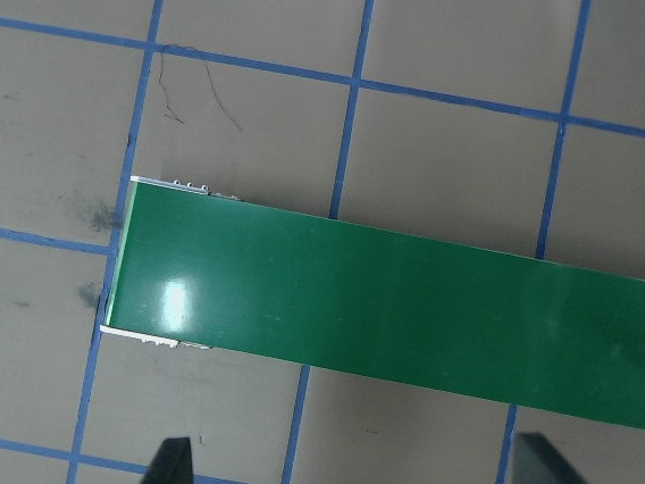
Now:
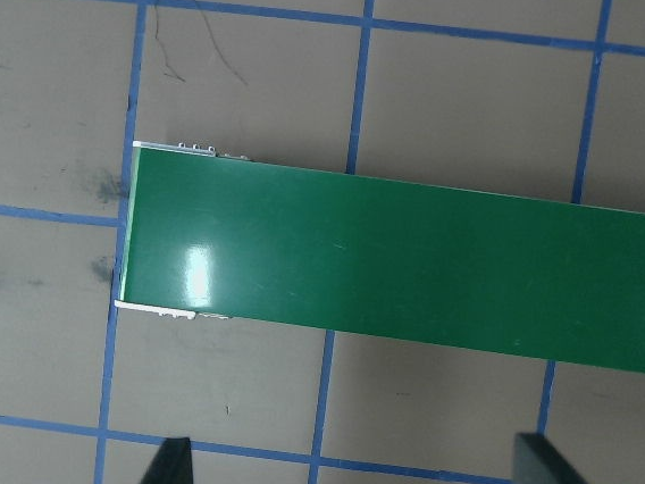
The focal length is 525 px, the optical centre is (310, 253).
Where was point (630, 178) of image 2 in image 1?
[589, 239]
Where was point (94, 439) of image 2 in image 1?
[66, 463]
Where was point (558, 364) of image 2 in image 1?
[519, 409]
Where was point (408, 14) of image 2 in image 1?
[393, 77]
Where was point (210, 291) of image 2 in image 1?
[194, 321]
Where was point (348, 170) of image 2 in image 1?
[331, 216]
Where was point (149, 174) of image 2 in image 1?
[143, 208]
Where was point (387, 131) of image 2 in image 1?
[369, 181]
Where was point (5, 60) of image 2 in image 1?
[14, 92]
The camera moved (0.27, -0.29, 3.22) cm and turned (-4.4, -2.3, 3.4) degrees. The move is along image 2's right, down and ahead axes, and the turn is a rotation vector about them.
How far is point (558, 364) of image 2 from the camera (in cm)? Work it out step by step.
In image 1: (519, 409)
Lens distortion: small
Corrected for the turn = (519, 409) rotated by (4.4, 2.3, -3.4) degrees = (547, 355)
Parallax in x = 547 - 558 = -11 px
Pixels from centre = 547 - 310 = 237 px
Depth = (focal length * move right - pixels from centre * move ahead) / parallax = (525 * 0.27 - 237 * 3.22) / (-11) = (141.75 - 763.14) / (-11) = -621.39 / (-11) = 56.5 cm
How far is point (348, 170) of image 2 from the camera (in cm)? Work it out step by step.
In image 1: (331, 216)
Lens distortion: small
Corrected for the turn = (331, 216) rotated by (4.4, 2.3, -3.4) degrees = (349, 173)
Parallax in y = 173 - 170 = 3 px, too small to triangulate
Depth ~ 56.2 cm
